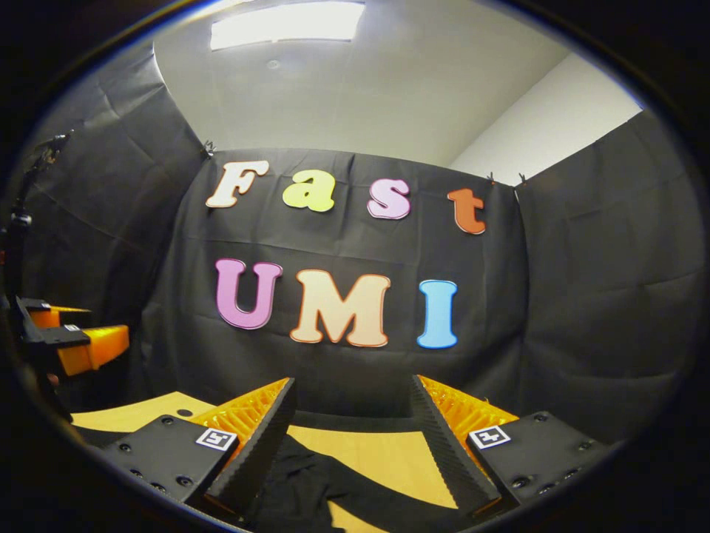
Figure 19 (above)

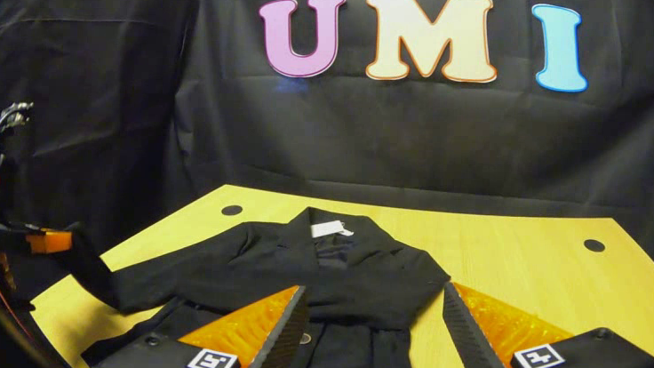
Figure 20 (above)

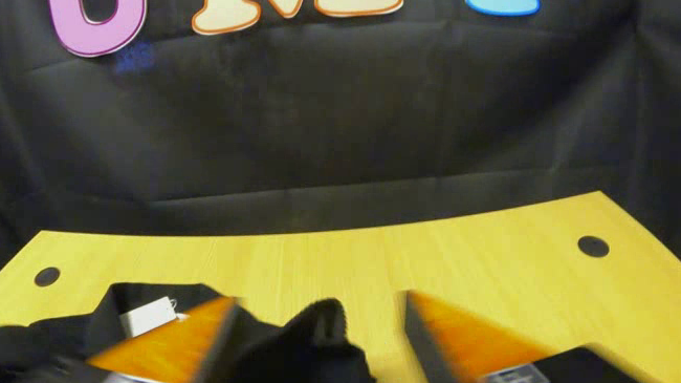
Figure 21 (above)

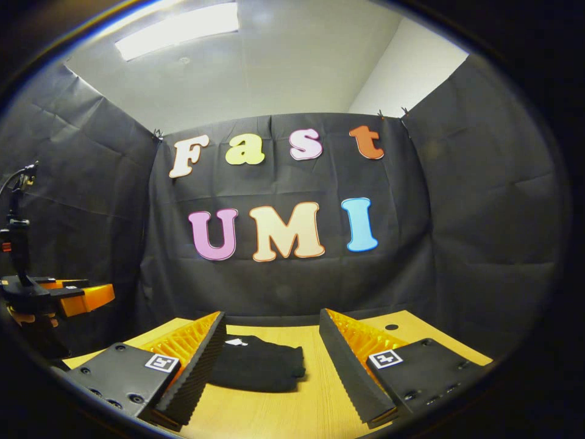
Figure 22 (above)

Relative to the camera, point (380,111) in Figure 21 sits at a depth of 59 cm.
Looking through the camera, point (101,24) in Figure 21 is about 45 cm away.
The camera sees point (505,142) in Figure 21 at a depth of 64 cm.
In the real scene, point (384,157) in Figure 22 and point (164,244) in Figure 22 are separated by 139 cm, point to point.
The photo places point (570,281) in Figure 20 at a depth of 30 cm.
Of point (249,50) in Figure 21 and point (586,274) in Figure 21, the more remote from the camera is point (249,50) in Figure 21.
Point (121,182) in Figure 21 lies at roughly 61 cm from the camera.
